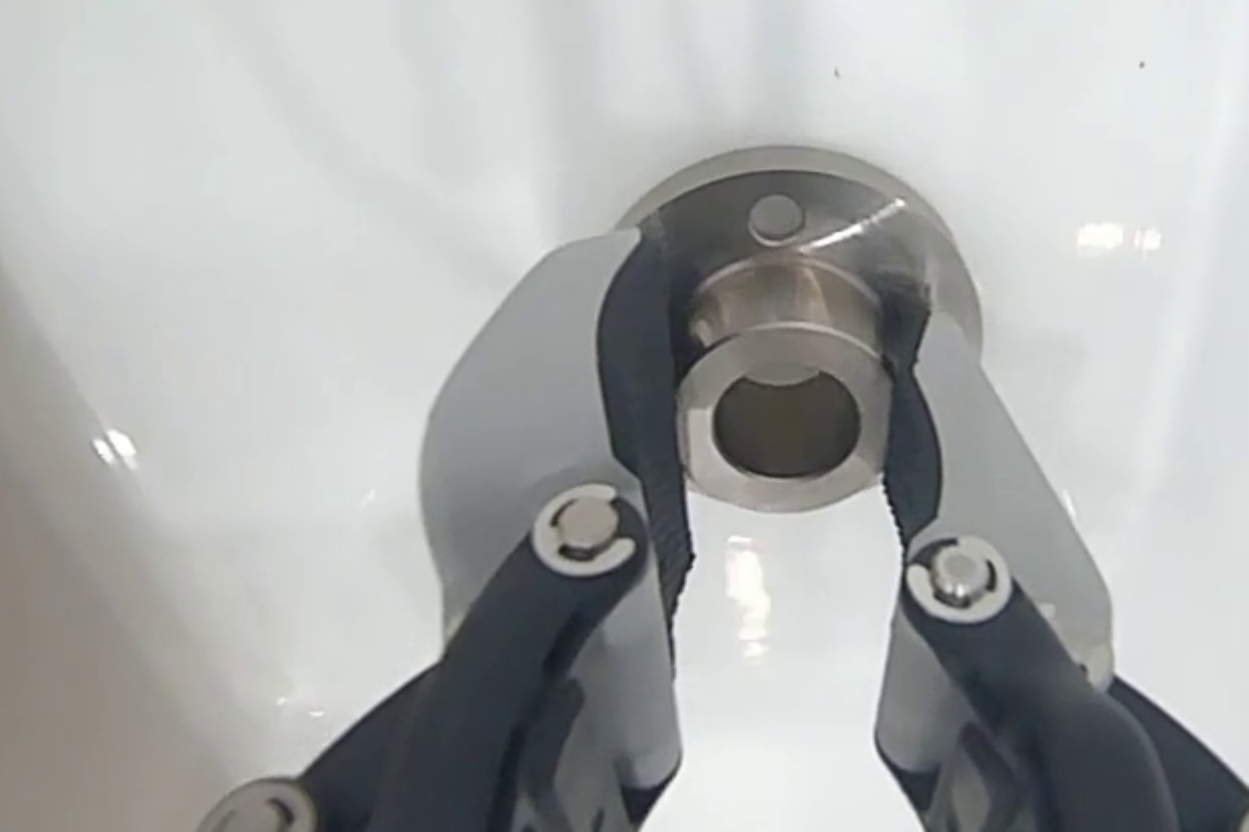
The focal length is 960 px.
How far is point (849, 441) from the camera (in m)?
0.133
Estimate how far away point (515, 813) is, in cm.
6.9
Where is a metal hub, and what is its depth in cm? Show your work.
Pixel: (789, 253)
Edge pixels: (770, 149), (859, 488)
Apparent size = √((859 - 770)² + (488 - 149)²) = 350 px
True size ≈ 4.9 cm
Depth = focal length · true size / apparent size = 960 · 4.9 / 350 = 13.4 cm
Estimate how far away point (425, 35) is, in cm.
11.8
